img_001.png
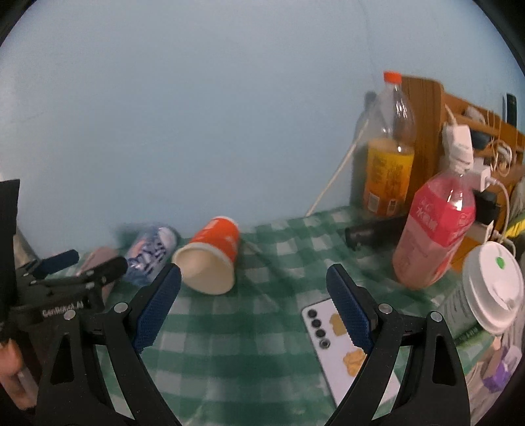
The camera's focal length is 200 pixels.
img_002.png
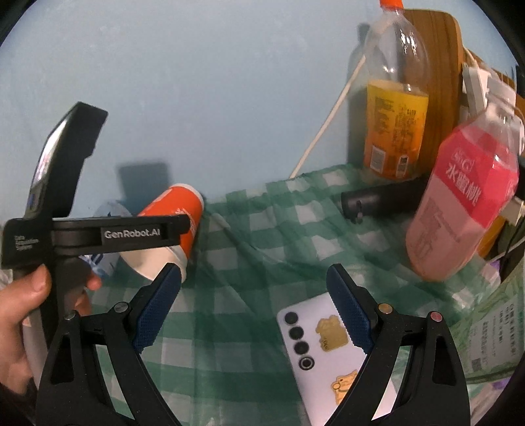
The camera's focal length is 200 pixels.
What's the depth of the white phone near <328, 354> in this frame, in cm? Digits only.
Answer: 12.8
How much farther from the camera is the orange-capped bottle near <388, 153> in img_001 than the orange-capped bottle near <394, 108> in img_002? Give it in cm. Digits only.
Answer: 8.7
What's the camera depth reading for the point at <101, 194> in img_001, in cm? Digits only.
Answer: 32.6
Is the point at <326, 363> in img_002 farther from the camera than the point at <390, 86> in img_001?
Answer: No
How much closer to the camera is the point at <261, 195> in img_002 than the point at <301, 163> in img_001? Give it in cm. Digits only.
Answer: 4.7
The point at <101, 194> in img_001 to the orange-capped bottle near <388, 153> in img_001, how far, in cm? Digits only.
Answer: 52.5
